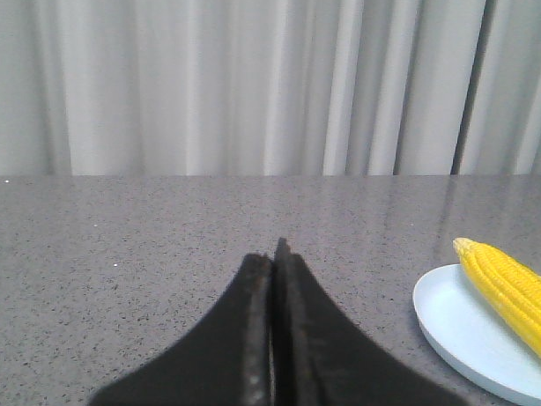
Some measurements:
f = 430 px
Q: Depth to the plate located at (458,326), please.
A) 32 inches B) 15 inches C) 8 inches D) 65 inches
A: B) 15 inches
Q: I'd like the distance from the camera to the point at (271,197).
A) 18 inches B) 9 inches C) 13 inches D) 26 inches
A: D) 26 inches
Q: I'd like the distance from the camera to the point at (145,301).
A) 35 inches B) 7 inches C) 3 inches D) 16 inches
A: D) 16 inches
